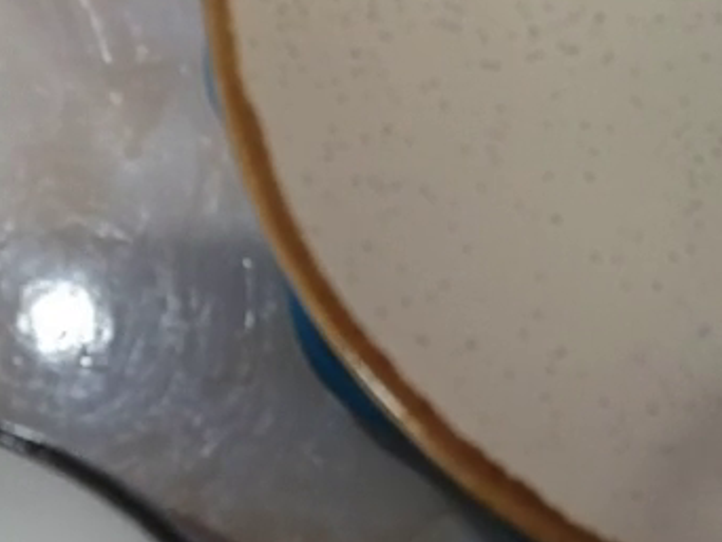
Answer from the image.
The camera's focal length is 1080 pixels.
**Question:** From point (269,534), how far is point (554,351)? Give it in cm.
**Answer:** 7.2

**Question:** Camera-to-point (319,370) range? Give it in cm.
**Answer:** 16.3

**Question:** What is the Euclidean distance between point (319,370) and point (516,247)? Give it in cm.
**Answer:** 4.6

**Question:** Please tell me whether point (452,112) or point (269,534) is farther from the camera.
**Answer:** point (269,534)

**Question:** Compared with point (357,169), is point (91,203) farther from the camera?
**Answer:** Yes

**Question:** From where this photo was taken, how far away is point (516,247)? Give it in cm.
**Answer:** 12.8

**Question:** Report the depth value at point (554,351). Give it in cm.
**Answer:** 12.2

